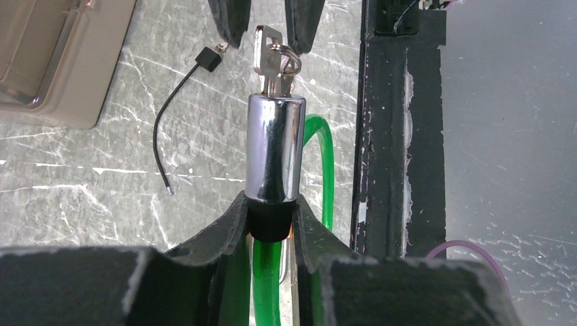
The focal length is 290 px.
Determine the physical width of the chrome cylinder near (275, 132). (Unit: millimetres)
21 mm

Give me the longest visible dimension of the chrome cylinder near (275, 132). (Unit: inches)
1.5 in

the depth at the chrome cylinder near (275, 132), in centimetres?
10.4 cm

